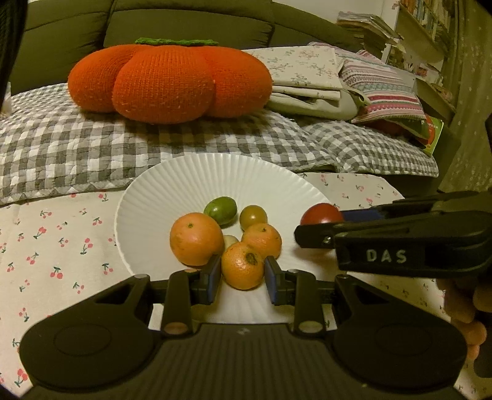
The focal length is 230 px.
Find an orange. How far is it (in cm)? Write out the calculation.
Location: (243, 265)
Edge pixels: (242, 290), (243, 241)
Apparent span = sqrt((243 - 242)^2 + (290 - 241)^2) = 49 px
True span ≈ 3.3 cm
Depth = focal length * true span / apparent span = 230 * 3.3 / 49 = 15.5 cm
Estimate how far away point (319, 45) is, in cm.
58.6
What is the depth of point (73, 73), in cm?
21.2
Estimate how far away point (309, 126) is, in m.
0.50
